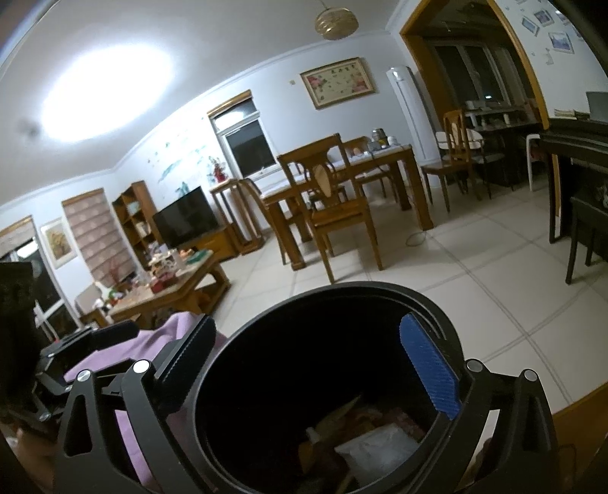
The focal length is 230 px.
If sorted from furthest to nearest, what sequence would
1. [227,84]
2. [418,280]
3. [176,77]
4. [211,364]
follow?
[227,84] → [176,77] → [418,280] → [211,364]

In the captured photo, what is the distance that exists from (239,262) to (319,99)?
8.686 ft

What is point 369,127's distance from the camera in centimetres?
305.2

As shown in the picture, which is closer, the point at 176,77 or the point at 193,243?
the point at 176,77

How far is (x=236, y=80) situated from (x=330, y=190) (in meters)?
2.961

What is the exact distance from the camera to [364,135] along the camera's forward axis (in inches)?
122.66

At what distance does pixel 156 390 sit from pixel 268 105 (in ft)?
12.480

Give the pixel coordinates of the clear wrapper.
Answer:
(376,445)

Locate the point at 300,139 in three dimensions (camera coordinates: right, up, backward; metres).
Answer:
(-0.068, 1.714, -3.250)

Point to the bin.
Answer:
(342, 289)

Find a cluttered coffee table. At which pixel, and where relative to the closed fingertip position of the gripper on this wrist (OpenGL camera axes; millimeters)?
[170, 281], offset (-1205, -206, -1738)

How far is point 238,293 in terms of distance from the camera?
2227 mm

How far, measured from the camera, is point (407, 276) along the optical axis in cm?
142.8

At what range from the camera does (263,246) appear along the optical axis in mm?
3355

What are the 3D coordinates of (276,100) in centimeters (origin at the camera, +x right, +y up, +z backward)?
(-43.7, 231.5, -300.8)

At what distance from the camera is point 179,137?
3263 millimetres

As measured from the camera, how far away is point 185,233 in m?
3.554

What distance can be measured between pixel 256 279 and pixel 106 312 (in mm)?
2202

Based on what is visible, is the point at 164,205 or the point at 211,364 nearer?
the point at 211,364

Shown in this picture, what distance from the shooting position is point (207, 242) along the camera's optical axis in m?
3.399
